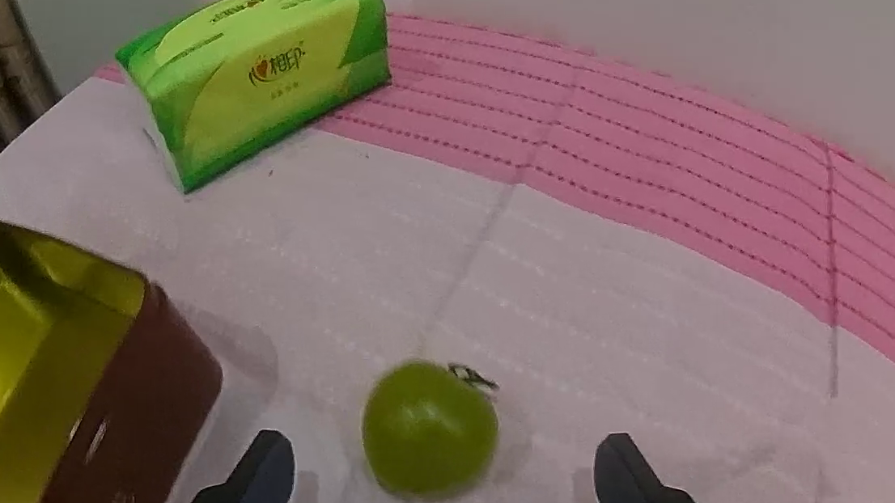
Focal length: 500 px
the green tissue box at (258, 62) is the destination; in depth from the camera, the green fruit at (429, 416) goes farther
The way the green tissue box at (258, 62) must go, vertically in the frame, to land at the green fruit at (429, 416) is down.
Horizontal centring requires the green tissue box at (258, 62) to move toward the right.
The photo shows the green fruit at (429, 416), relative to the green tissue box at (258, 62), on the right.
